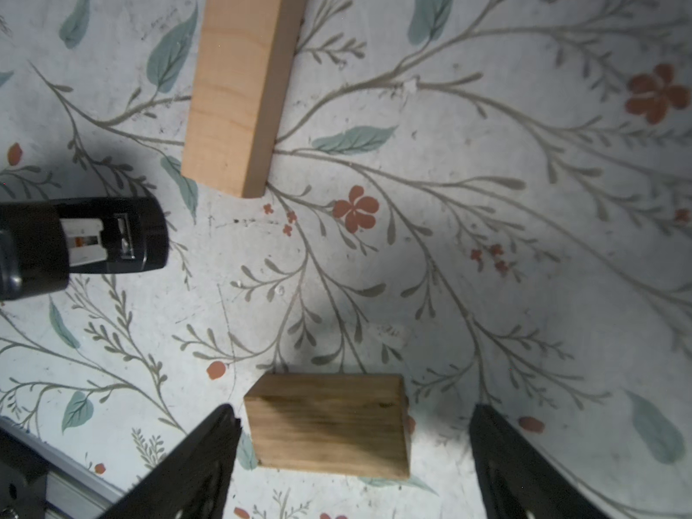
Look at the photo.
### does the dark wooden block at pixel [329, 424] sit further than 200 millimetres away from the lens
nope

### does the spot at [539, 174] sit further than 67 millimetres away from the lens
yep

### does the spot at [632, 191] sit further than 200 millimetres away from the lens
nope

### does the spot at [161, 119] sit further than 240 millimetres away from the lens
nope

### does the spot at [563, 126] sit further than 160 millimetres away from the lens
nope

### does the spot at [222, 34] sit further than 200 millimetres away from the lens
nope

